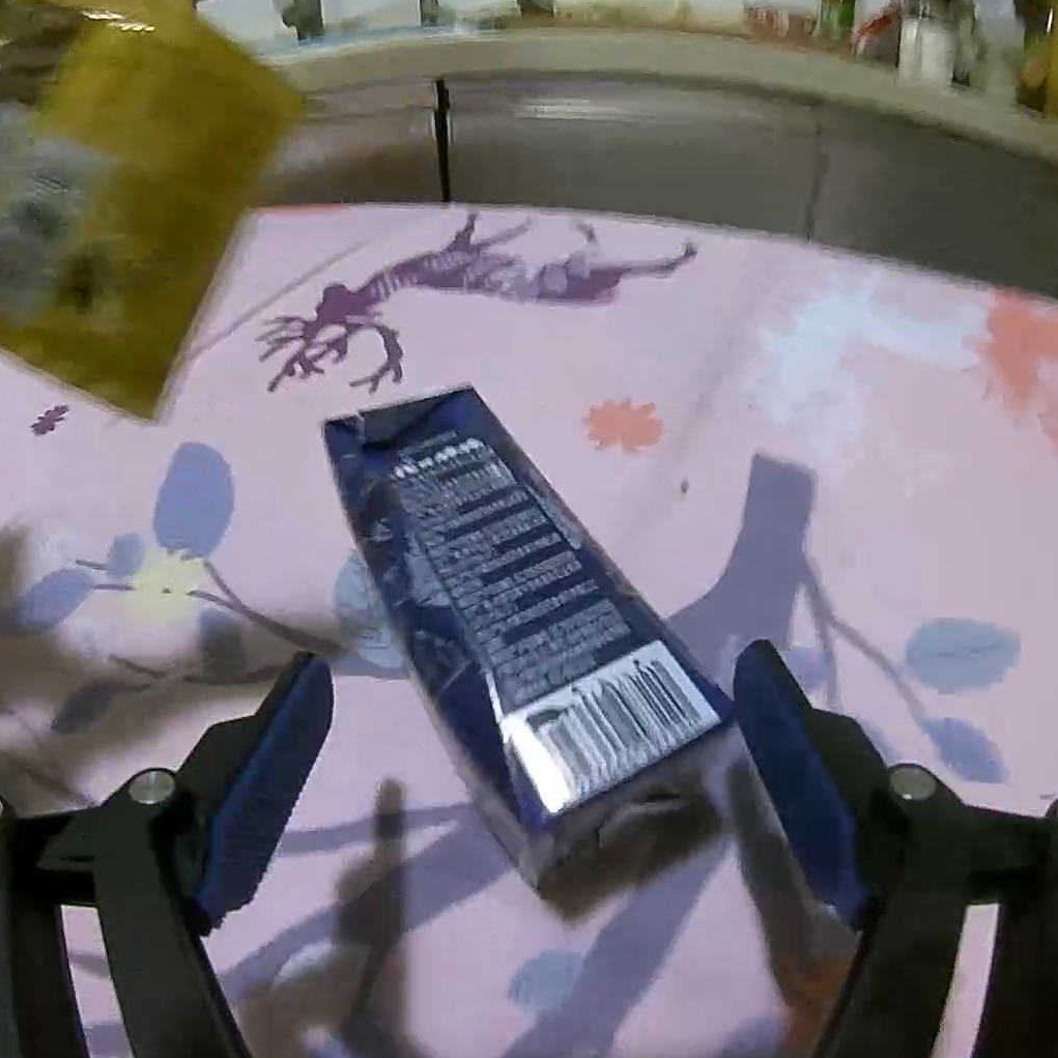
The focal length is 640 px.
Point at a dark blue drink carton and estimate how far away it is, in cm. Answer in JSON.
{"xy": [566, 703], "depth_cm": 10.4}
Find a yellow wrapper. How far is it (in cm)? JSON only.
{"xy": [99, 197], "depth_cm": 9.3}
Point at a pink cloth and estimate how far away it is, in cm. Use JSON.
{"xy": [958, 496], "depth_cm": 19.5}
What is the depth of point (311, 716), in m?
0.102
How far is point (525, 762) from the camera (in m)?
0.097
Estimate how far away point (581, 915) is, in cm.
11.6
